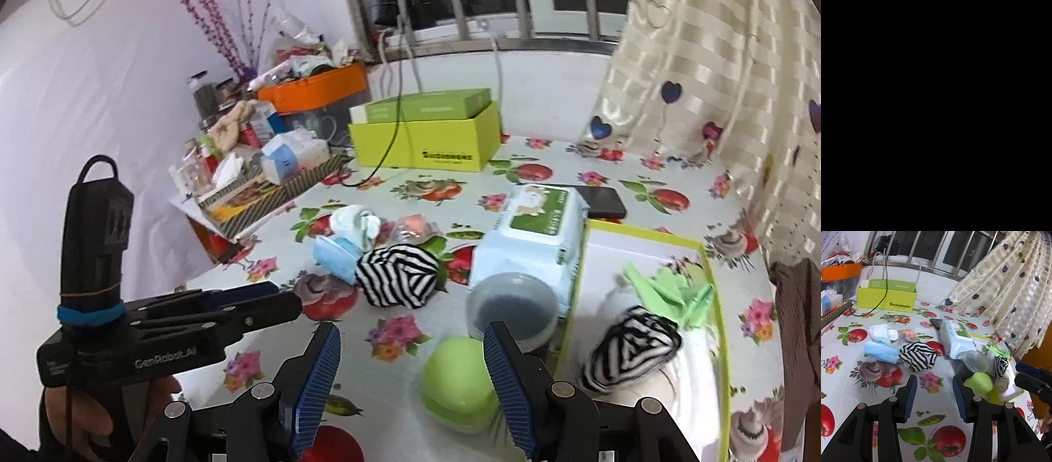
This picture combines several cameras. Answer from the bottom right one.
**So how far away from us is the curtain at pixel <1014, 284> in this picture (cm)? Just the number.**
51.6

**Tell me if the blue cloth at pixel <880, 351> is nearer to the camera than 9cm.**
no

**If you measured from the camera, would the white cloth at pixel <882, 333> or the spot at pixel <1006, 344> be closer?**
white cloth at pixel <882, 333>

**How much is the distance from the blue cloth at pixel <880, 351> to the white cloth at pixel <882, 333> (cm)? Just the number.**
4.5

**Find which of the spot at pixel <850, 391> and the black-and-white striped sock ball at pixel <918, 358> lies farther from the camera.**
black-and-white striped sock ball at pixel <918, 358>

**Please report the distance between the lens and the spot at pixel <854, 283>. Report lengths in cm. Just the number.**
43.1

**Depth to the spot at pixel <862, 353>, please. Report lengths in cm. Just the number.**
22.4

